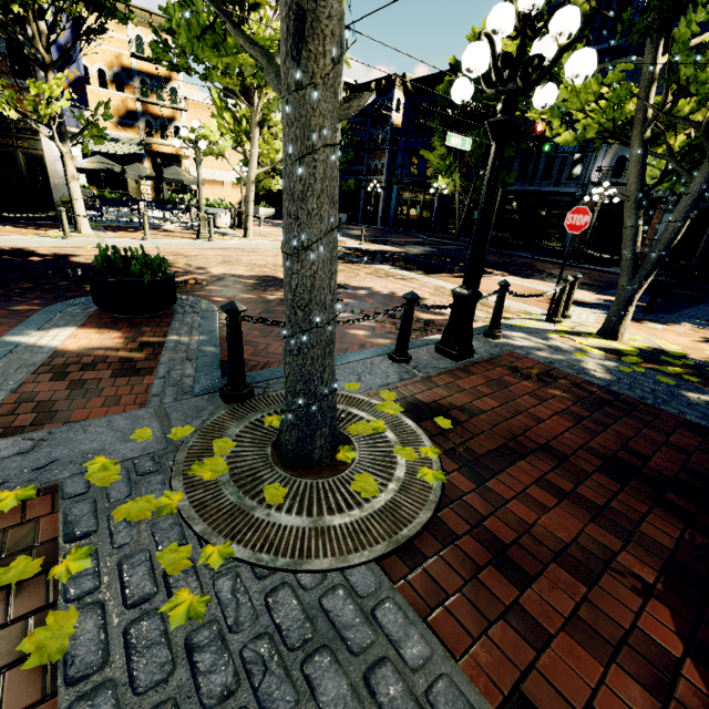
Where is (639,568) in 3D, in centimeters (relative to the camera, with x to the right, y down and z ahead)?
(159, 119, 198)

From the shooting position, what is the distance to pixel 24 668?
1.30m

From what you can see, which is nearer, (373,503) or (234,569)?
(234,569)

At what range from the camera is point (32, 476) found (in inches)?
84.1

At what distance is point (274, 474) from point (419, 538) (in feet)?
3.23

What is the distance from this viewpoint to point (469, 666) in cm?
147

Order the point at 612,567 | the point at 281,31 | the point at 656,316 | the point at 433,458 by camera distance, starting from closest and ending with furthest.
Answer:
1. the point at 281,31
2. the point at 612,567
3. the point at 433,458
4. the point at 656,316

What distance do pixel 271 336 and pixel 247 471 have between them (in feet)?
9.62

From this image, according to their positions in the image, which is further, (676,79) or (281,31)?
(676,79)

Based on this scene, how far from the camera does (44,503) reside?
2.00m

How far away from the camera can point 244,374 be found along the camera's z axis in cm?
310

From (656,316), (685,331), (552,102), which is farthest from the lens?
(656,316)

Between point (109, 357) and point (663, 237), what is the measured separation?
752 cm

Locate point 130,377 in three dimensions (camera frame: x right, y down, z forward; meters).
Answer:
(-2.14, 0.22, 3.39)

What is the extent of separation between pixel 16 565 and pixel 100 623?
1.81ft

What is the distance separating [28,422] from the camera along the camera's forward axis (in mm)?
2629

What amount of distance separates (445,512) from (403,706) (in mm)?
1029

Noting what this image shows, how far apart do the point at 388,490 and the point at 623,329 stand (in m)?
5.64

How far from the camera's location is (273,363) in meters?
4.21

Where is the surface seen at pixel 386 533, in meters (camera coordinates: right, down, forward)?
(0.18, 1.01, 1.99)

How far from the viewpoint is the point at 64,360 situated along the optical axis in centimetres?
357

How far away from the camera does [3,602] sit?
60.4 inches

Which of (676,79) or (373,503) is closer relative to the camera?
(373,503)
